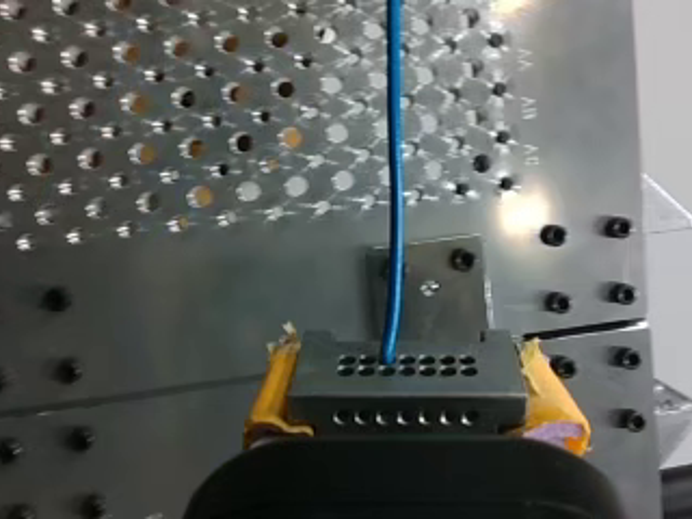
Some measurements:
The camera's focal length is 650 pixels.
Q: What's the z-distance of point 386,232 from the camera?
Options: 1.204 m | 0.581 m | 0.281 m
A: 0.281 m
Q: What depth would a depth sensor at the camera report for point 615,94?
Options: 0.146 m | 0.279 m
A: 0.279 m
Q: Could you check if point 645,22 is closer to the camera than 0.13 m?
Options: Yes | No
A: No
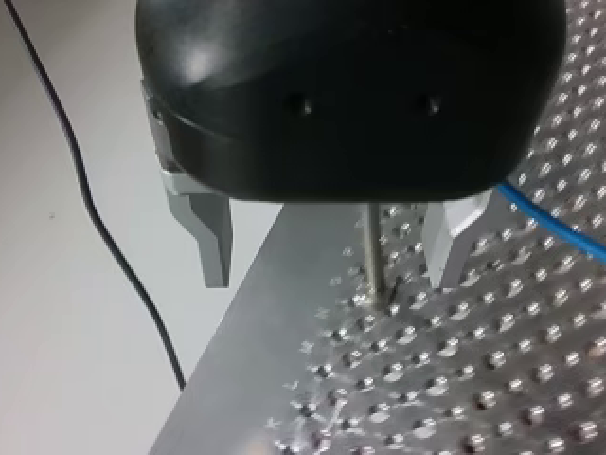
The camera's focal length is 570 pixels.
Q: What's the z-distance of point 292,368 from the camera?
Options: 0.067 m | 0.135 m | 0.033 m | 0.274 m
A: 0.274 m
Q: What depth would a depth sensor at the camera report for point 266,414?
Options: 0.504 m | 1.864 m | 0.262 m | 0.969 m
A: 0.262 m
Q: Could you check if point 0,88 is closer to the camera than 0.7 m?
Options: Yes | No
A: No
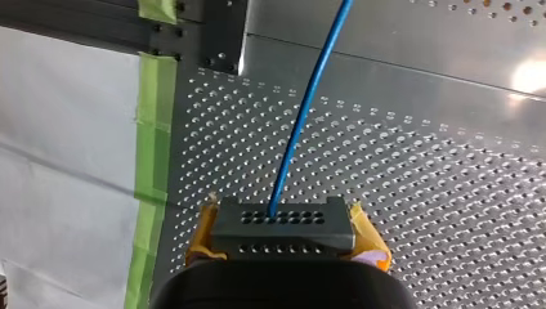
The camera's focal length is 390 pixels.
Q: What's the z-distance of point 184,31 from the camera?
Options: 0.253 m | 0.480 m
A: 0.480 m
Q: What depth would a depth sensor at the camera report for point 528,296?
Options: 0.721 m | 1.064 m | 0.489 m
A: 0.489 m
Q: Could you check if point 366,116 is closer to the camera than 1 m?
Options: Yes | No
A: Yes
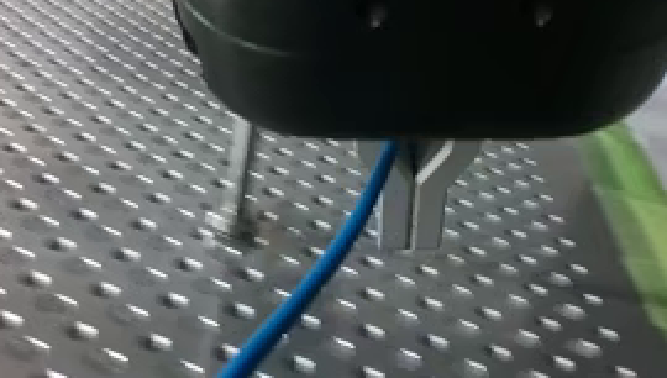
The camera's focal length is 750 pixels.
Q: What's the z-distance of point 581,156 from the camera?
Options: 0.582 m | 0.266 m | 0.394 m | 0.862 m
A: 0.394 m
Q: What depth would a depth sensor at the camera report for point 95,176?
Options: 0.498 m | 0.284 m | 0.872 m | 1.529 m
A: 0.284 m
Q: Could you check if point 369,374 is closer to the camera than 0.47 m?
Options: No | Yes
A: Yes
